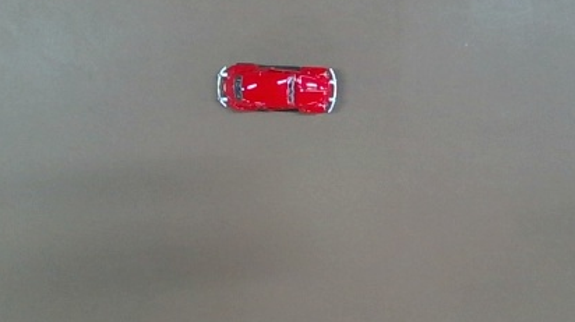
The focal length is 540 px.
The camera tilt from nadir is 12°.
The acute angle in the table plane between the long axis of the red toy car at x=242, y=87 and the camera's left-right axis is 1°.
